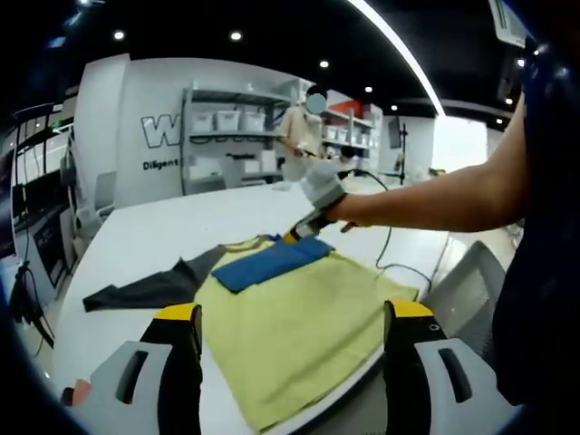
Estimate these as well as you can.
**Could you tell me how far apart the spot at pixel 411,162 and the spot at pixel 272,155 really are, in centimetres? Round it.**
430 centimetres

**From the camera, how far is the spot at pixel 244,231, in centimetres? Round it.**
60 centimetres

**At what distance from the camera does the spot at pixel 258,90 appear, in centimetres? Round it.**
269 centimetres

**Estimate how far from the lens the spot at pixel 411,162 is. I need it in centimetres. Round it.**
468 centimetres

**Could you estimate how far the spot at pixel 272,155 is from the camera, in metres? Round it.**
2.65 metres

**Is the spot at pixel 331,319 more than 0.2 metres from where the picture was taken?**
yep

